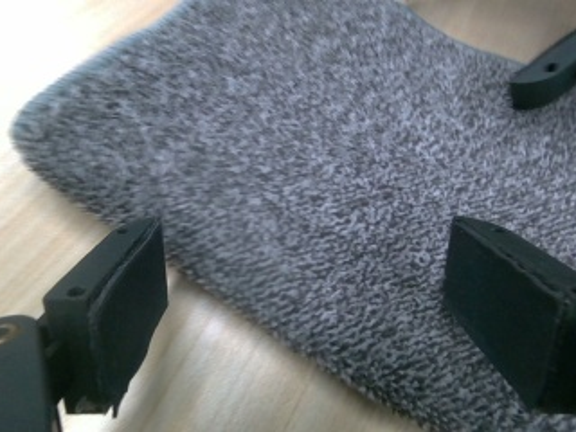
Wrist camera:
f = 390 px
[request] How distant is point 242,270 from point 357,380 (inches)?
[reply] 1.7
[request] How distant is point 69,351 from point 402,211 (inches)?
[reply] 3.5
[request] How distant is point 198,393 from point 24,301 (inches)?
[reply] 2.2
